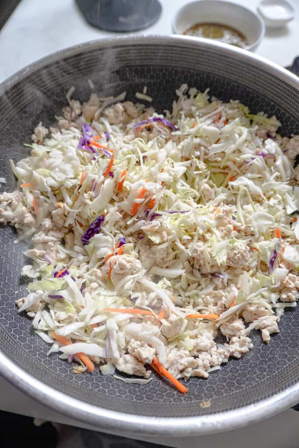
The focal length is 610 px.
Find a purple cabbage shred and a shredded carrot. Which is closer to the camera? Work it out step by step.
Purple cabbage shred: pixel (158, 119), depth ≈ 65.1 cm
Shredded carrot: pixel (128, 311), depth ≈ 55.2 cm
Comparison: 55.2 < 65.1
Closer to the camera: shredded carrot
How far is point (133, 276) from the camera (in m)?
0.563
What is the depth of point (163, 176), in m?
0.603
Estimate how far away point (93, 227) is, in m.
0.588
